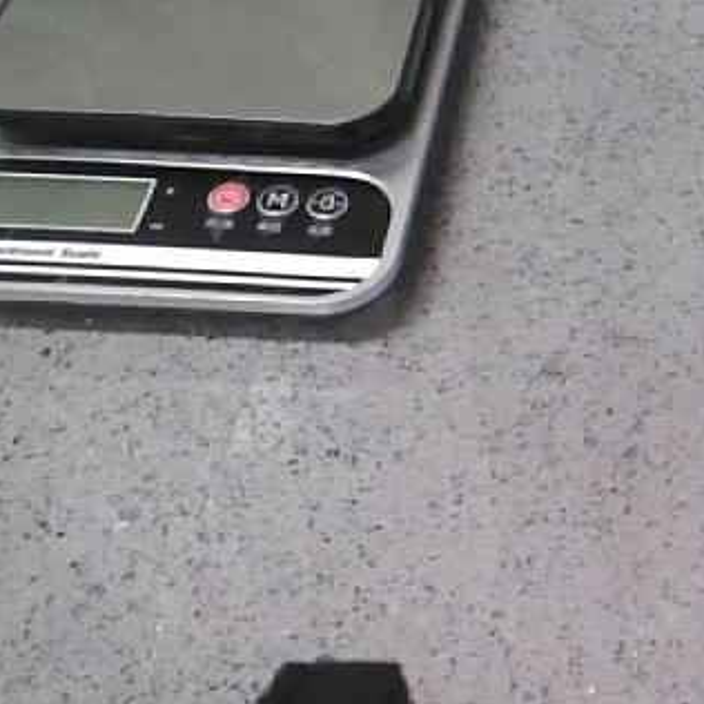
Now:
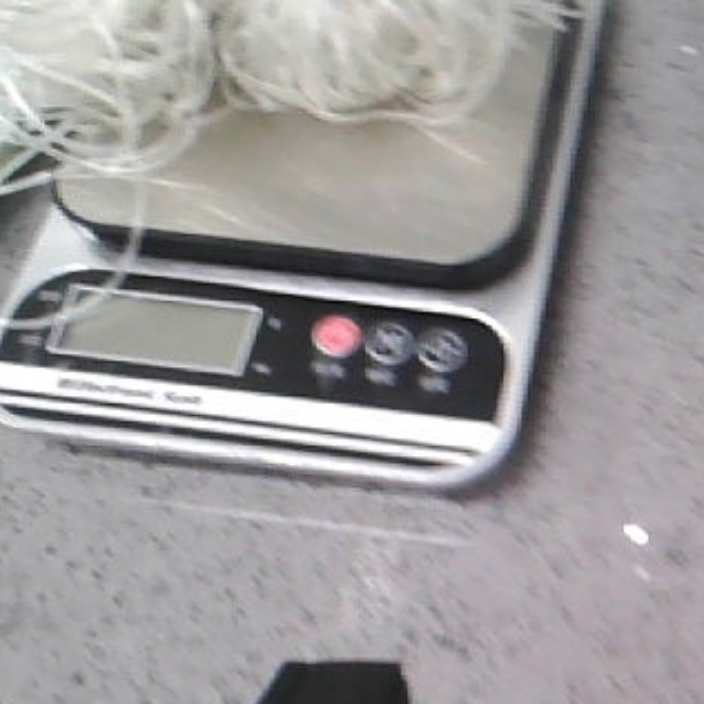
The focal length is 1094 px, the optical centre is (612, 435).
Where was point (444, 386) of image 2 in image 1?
[329, 231]
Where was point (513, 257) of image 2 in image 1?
[397, 127]
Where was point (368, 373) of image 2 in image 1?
[257, 224]
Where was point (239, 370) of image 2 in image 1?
[136, 229]
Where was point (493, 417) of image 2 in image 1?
[377, 254]
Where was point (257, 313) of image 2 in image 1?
[153, 183]
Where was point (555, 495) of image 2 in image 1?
[440, 332]
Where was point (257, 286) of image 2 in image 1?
[154, 162]
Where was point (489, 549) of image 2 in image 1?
[377, 378]
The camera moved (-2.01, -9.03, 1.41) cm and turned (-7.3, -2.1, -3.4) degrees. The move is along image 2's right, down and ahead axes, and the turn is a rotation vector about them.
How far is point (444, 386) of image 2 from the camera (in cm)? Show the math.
Match in image 1: (329, 231)
Lens distortion: small
Without the rotation = (329, 231) rotated by (7.3, 2.1, 3.4) degrees = (380, 69)
Parallax in y = 69 - 386 = -317 px
Pixels from centre = 69 - 435 = -366 px
Depth = (focal length * move down - pixels from centre * move ahead) / parallax = (1094 * (-9.03) - (-366) * 1.41) / (-317) = (-9878.82 - (-516.06)) / (-317) = -9362.76 / (-317) = 29.5 cm
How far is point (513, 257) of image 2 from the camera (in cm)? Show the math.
Match in image 1: (397, 127)
Lens distortion: small
Without the rotation = (397, 127) rotated by (7.3, 2.1, 3.4) degrees = (453, -39)
Parallax in y = -39 - 257 = -296 px
Pixels from centre = -39 - 435 = -474 px
Depth = (focal length * move down - pixels from centre * move ahead) / parallax = (1094 * (-9.03) - (-474) * 1.41) / (-296) = (-9878.82 - (-668.34)) / (-296) = -9210.48 / (-296) = 31.1 cm
